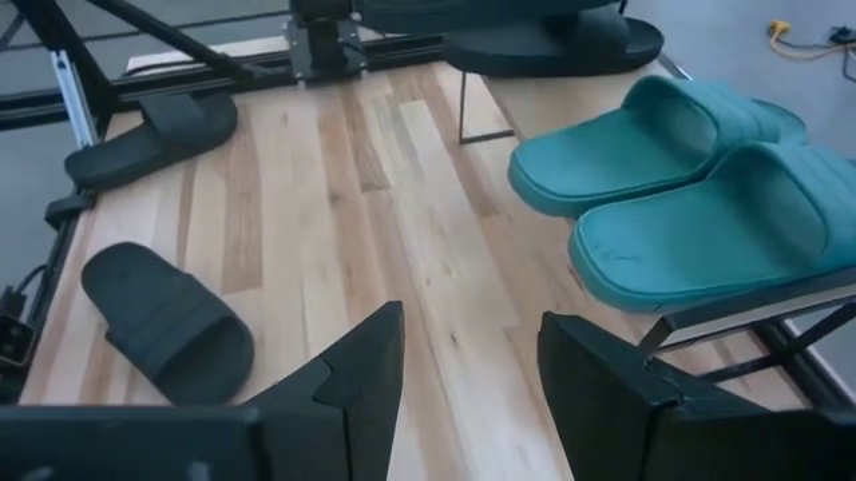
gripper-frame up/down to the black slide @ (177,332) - Down: 6.3 in
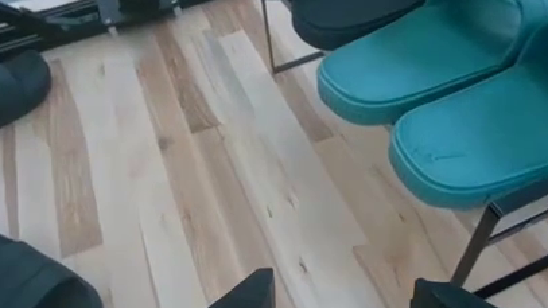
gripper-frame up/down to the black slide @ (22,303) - Down: 6.3 in
